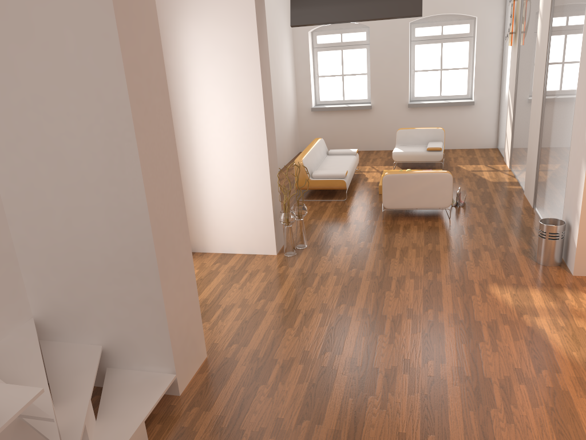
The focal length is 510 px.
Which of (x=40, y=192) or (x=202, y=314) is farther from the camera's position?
(x=202, y=314)

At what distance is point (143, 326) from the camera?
11.7ft

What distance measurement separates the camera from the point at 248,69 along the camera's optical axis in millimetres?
5414

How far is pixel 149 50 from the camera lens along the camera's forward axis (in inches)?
127

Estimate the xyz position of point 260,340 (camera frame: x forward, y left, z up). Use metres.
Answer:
(4.35, 0.28, -1.03)

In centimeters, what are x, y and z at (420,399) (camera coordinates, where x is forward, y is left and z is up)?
(350, -88, -124)

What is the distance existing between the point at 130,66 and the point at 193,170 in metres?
2.97

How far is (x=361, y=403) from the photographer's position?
3.50m

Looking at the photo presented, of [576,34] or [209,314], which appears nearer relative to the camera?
[209,314]

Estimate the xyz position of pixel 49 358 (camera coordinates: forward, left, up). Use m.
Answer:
(3.63, 1.74, -0.99)

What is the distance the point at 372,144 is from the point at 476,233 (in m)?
5.38

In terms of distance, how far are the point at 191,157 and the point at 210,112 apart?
0.60 m

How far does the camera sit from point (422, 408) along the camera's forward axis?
3.41 metres

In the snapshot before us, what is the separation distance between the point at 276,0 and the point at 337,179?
13.7 ft

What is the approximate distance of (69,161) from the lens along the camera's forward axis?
3270mm

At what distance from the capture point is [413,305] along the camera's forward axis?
4730mm

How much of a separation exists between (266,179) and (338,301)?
66.8 inches

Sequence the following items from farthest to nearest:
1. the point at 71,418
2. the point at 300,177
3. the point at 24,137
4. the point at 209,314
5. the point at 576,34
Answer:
the point at 300,177
the point at 576,34
the point at 209,314
the point at 24,137
the point at 71,418

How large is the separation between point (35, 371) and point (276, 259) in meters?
3.19

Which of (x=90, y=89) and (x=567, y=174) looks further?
(x=567, y=174)

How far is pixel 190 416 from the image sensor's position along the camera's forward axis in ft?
11.5

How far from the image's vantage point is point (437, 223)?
22.0 ft

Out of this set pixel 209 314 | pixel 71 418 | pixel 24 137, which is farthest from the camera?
pixel 209 314
